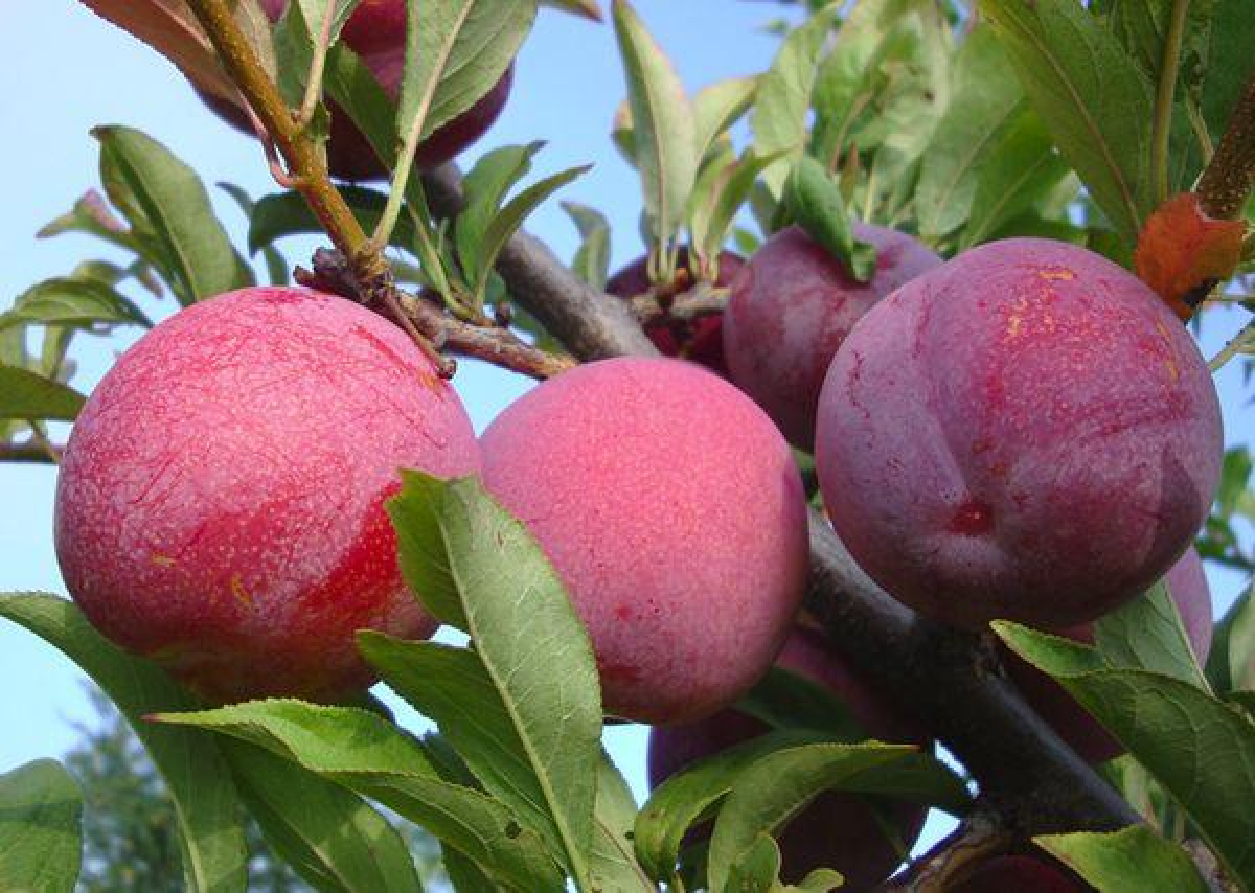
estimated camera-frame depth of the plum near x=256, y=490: 11.0 inches.
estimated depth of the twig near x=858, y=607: 13.4 inches.
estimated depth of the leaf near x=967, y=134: 16.8 inches.
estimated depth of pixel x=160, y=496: 11.0 inches.
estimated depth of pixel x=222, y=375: 11.3 inches.
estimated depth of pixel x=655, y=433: 12.4 inches.
